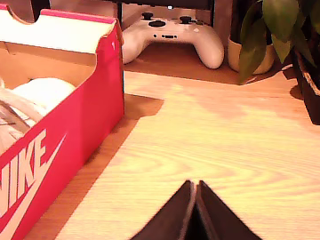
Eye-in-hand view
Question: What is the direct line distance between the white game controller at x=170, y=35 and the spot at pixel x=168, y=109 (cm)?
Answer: 15.3 cm

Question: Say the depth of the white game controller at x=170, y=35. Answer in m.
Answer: 0.578 m

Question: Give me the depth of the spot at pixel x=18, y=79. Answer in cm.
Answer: 47.4 cm

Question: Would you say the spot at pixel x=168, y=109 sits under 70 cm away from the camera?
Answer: yep

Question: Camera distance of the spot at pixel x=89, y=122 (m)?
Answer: 0.371 m

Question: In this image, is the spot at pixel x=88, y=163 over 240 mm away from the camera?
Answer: yep

